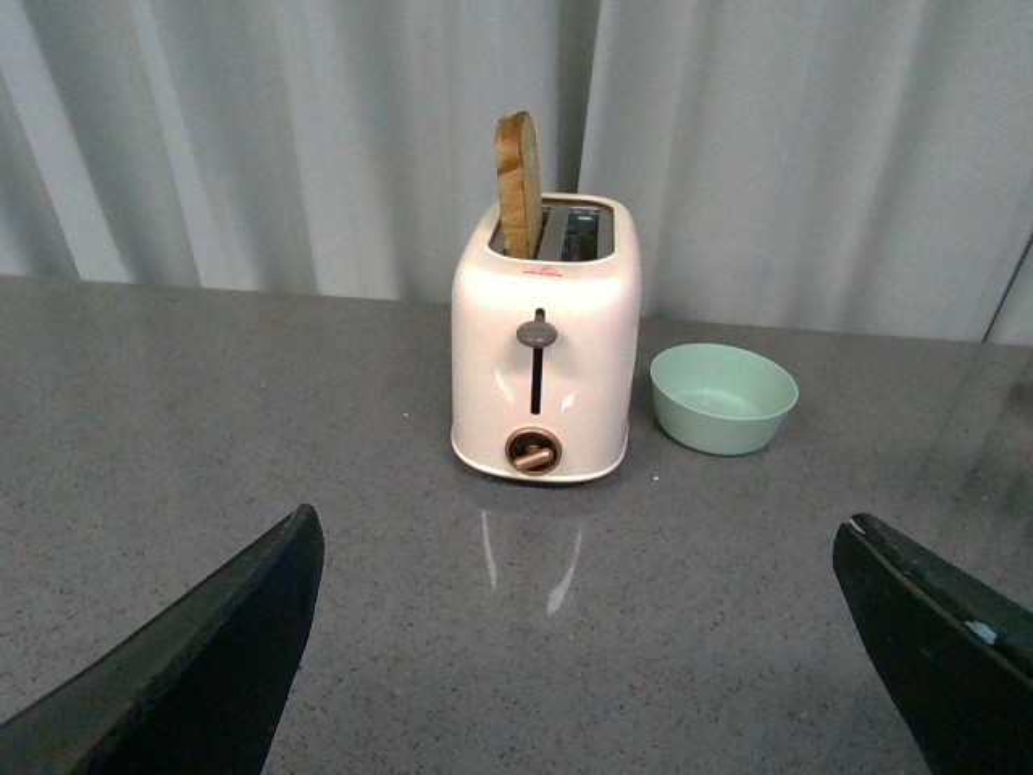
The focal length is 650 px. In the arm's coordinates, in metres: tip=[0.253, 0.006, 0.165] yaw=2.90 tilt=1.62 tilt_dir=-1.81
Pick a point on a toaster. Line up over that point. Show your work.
Toaster: at (546, 323)
Going straight down, the gripper lands: below the image
Offset right in the image ≈ 0.012 m
Offset up in the image ≈ 0.285 m
Image right, in the arm's axes = (cos(yaw), sin(yaw)) = (cos(2.90), sin(2.90)) = (-0.971, 0.239)
Image up, in the arm's axes = (-sin(yaw), cos(yaw)) = (-0.239, -0.971)
Move = offset right · image right + offset up · image up = 0.012 · (-0.971, 0.239) + 0.285 · (-0.239, -0.971) = (-0.080, -0.274) m
New position = tip + move = (0.253, 0.006) + (-0.080, -0.274) = (0.173, -0.268) m
Distance to move = √((-0.080)² + (-0.274)²) = 0.285 m
Lined up to begin with (within 0.02 m)? 0.285 ≥ 0.02, so no
